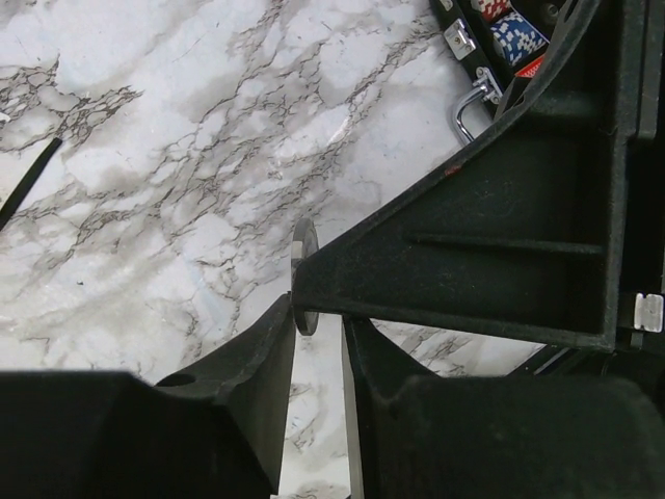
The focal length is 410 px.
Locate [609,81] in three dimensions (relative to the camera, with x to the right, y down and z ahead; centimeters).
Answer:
(6.9, -4.4, 10.2)

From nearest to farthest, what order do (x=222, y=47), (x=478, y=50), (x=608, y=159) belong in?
(x=608, y=159)
(x=222, y=47)
(x=478, y=50)

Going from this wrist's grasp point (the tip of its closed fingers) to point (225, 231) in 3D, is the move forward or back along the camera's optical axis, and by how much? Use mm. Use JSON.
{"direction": "forward", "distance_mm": 174}

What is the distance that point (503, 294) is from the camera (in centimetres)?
11.1

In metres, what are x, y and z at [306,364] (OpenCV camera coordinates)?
(-0.025, 0.093, 0.345)

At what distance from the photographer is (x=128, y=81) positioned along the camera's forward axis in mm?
300

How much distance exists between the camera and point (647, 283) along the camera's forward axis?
0.101 m

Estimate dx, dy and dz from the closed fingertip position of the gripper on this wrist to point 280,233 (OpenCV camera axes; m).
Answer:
(-0.039, -0.036, 0.186)

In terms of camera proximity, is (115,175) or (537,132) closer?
(537,132)

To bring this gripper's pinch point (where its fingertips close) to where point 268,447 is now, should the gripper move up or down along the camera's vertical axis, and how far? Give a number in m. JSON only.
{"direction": "down", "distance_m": 0.020}

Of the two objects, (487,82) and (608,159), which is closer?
(608,159)

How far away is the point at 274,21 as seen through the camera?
327 mm

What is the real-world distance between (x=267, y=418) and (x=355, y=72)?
329 millimetres

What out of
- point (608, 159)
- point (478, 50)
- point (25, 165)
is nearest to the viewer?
point (608, 159)

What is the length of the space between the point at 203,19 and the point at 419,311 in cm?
30.9

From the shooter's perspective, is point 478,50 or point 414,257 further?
point 478,50

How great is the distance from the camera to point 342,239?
11.8 centimetres

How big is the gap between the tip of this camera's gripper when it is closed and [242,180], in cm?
20.4

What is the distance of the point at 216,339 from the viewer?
32.4 centimetres

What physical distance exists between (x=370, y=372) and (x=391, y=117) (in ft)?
1.040

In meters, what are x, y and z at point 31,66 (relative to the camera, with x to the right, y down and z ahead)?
(-0.213, -0.132, 0.283)

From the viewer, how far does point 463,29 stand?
335 millimetres

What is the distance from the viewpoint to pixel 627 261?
10.9 centimetres

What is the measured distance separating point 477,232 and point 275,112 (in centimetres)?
25.8

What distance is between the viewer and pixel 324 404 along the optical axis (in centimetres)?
35.1

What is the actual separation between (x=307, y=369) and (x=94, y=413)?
1.067 feet

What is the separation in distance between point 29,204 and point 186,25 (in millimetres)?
175
